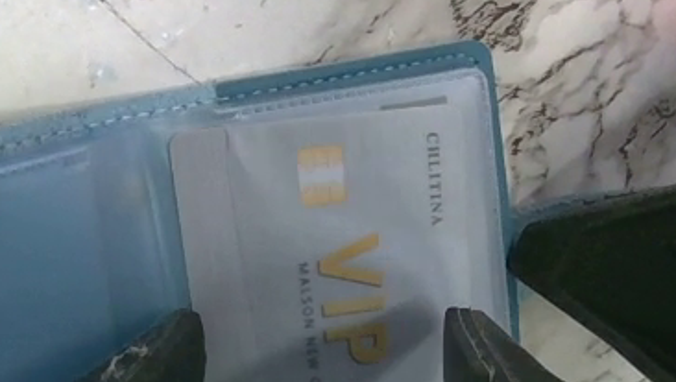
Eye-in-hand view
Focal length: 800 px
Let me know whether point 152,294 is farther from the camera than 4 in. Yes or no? yes
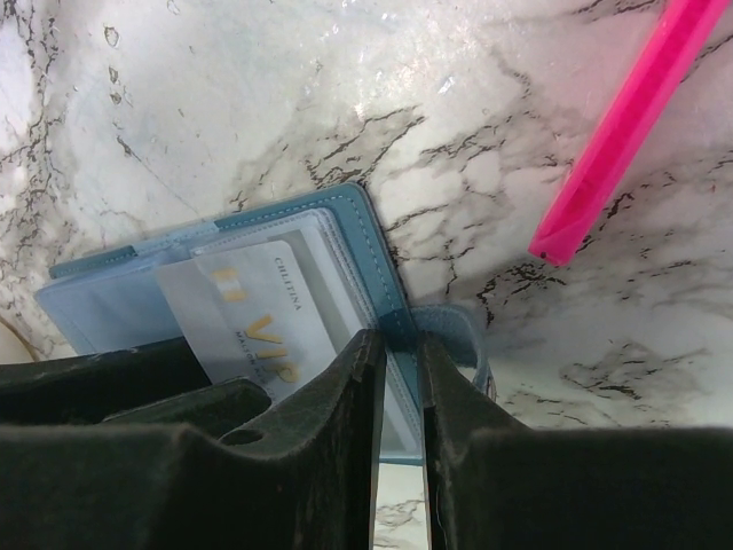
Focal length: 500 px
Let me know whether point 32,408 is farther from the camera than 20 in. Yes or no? no
